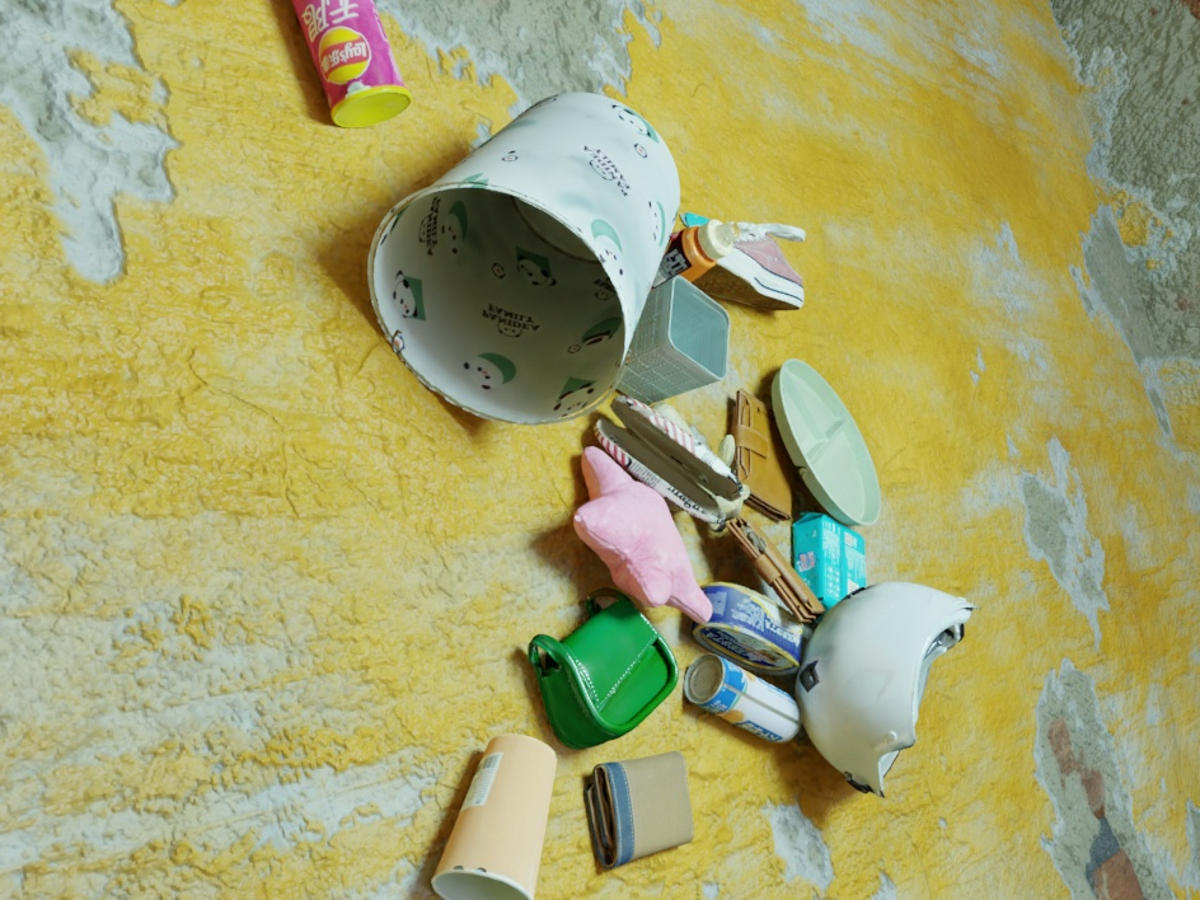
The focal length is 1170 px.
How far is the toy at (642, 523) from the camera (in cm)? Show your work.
Edge pixels: (581, 456), (707, 621)
Physical size ~ 19.7 cm
Apparent size = sqrt((707 - 581)**2 + (621 - 456)**2) = 208 px
Distance = focal length * physical size / apparent size = 1170 * 19.7 / 208 = 110.8 cm
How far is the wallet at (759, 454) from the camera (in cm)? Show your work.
Edge pixels: (737, 390), (777, 518)
Physical size ~ 15.7 cm
Apparent size = sqrt((777 - 737)**2 + (518 - 390)**2) = 134 px
Distance = focal length * physical size / apparent size = 1170 * 15.7 / 134 = 137.1 cm
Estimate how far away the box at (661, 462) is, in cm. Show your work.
Edge pixels: (598, 420), (739, 513)
Physical size ~ 17.0 cm
Apparent size = sqrt((739 - 598)**2 + (513 - 420)**2) = 169 px
Distance = focal length * physical size / apparent size = 1170 * 17.0 / 169 = 117.7 cm
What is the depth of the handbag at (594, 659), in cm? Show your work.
Edge pixels: (549, 722), (664, 639)
Physical size ~ 12.8 cm
Apparent size = sqrt((664 - 549)**2 + (722 - 639)**2) = 142 px
Distance = focal length * physical size / apparent size = 1170 * 12.8 / 142 = 105.5 cm
